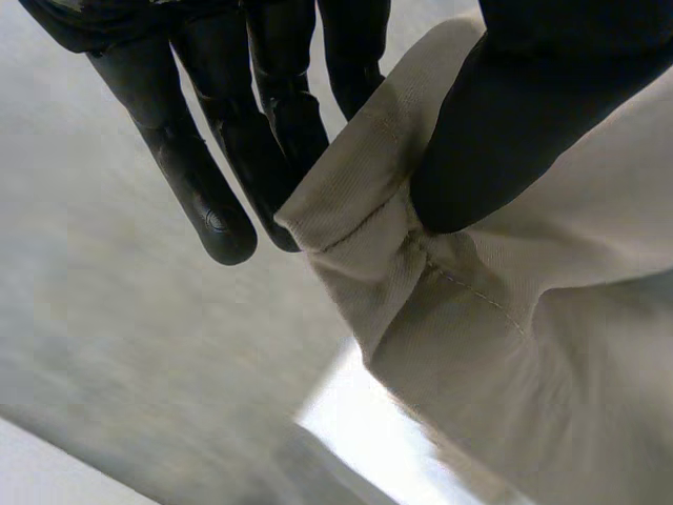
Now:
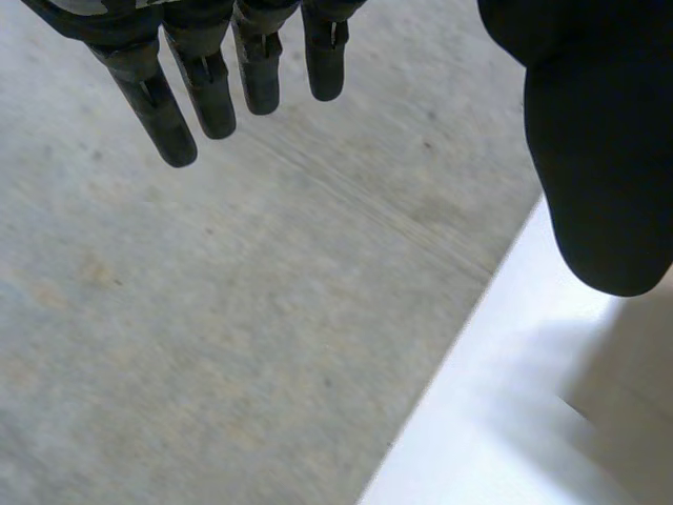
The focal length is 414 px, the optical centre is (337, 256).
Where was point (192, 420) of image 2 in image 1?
[206, 347]
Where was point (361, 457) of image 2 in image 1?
[318, 373]
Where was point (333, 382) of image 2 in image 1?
[304, 325]
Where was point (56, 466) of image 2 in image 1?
[100, 377]
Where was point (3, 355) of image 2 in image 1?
[56, 294]
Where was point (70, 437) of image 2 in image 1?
[112, 356]
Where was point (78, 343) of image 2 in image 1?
[119, 289]
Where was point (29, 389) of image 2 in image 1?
[78, 321]
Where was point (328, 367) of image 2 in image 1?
[302, 316]
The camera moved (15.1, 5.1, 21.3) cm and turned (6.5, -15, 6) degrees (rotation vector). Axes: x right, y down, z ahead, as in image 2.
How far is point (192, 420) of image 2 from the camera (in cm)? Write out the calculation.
Same point in image 1: (206, 347)
Lens distortion: small
Without the rotation = (206, 347) rotated by (-6.5, 15, -6) degrees = (328, 400)
Parallax in x = 328 - 192 = 136 px
Pixels from centre = 328 - 337 = -9 px
Depth = (focal length * move right - pixels from centre * move ahead) / parallax = (414 * 15.1 - (-9) * 21.3) / 136 = (6251.4 - (-191.7)) / 136 = 6443.1 / 136 = 47.4 cm
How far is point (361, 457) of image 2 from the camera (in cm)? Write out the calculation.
Same point in image 1: (318, 373)
Lens distortion: small
Without the rotation = (318, 373) rotated by (-6.5, 15, -6) degrees = (445, 425)
Parallax in x = 445 - 361 = 84 px
Pixels from centre = 445 - 337 = 108 px
Depth = (focal length * move right - pixels from centre * move ahead) / parallax = (414 * 15.1 - 108 * 21.3) / 84 = (6251.4 - 2300.4) / 84 = 3951 / 84 = 47.0 cm
